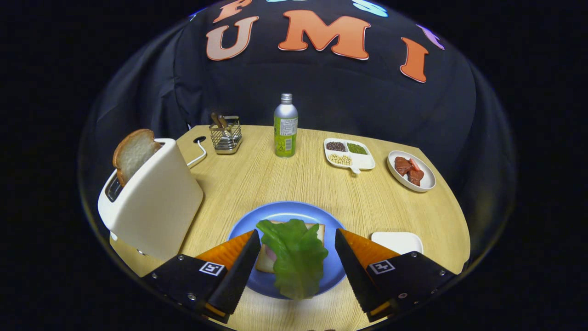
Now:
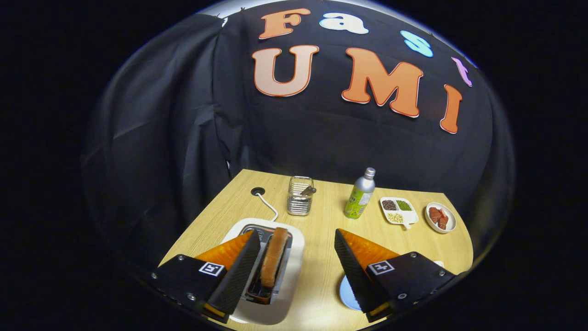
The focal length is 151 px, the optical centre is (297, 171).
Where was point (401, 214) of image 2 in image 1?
[349, 156]
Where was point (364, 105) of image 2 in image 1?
[303, 51]
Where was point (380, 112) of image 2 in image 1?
[321, 56]
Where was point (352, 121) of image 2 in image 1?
[292, 67]
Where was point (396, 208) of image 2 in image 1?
[344, 150]
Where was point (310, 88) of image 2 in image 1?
[250, 47]
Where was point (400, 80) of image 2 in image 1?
[342, 29]
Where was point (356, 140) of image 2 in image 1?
[299, 85]
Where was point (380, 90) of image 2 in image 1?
[318, 38]
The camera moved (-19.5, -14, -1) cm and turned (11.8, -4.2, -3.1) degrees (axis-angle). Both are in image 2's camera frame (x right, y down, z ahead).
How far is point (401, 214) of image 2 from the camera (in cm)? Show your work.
Same point in image 1: (349, 156)
Lens distortion: too large to triangulate
Depth by eye: about 44.9 cm
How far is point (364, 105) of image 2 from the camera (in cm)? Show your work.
Same point in image 1: (303, 51)
Lens distortion: too large to triangulate
Depth by eye: about 52.6 cm
